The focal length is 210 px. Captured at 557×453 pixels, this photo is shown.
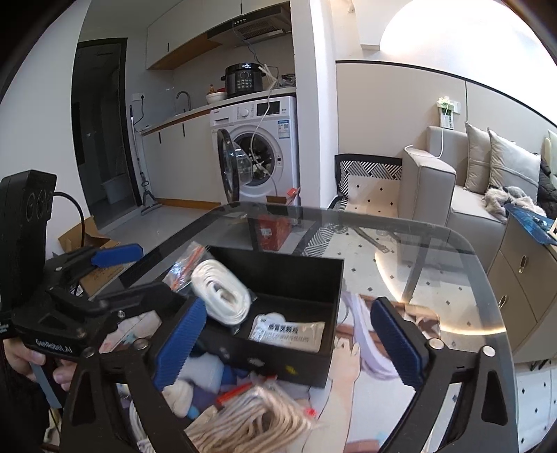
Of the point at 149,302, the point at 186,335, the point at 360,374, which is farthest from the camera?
the point at 360,374

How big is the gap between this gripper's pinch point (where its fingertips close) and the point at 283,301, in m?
0.15

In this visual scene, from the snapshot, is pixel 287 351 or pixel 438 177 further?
pixel 438 177

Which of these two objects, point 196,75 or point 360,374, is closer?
point 360,374

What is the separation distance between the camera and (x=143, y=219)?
1790mm

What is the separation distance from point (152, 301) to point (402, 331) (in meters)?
0.14

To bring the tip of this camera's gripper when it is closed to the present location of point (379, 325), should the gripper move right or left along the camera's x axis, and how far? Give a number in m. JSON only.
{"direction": "right", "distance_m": 0.045}

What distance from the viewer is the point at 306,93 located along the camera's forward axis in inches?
38.21

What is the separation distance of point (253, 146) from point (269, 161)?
5.71 inches

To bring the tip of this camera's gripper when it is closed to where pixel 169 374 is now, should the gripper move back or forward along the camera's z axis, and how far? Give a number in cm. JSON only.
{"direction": "back", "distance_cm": 6.9}

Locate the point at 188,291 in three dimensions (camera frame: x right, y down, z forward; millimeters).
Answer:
(-112, 57, 217)

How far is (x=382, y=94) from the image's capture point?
1191 millimetres

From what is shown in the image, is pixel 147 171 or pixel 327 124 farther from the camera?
pixel 147 171

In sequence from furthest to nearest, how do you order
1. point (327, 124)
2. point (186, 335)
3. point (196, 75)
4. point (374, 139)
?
point (196, 75) > point (374, 139) > point (327, 124) > point (186, 335)

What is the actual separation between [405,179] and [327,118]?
2.052 ft

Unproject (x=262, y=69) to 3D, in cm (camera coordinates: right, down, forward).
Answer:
(-17.8, -116.6, 110.0)

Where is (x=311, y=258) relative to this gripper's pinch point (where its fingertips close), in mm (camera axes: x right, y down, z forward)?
(24, -18, 103)

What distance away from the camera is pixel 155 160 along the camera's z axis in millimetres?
1781

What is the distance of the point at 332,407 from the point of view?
0.15 m

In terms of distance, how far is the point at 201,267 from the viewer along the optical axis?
0.789 ft

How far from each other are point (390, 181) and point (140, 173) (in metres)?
2.43

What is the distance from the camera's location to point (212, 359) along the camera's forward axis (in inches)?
7.09

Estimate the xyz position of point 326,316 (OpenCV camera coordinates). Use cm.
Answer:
(4.5, 9.0, 24.1)

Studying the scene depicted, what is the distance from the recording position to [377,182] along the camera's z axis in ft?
5.08

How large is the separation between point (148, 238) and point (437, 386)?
1796 mm

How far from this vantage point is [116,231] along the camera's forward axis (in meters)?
1.60

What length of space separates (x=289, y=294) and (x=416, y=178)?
2.835 feet
